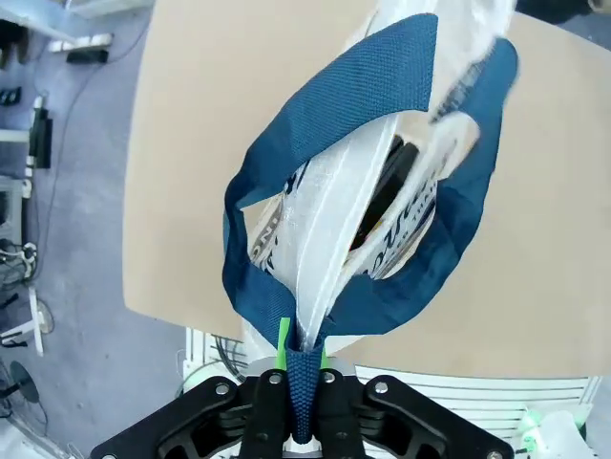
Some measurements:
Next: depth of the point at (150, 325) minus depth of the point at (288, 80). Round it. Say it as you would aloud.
Fifty inches.

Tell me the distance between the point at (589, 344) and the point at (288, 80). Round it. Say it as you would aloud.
Twenty-eight inches.

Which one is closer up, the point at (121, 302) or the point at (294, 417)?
The point at (294, 417).

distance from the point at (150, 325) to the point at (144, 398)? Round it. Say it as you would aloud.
Twenty-two inches.

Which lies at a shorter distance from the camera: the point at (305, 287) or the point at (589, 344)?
The point at (305, 287).

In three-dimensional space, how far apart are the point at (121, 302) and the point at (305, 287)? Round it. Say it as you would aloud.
Seventy-seven inches.

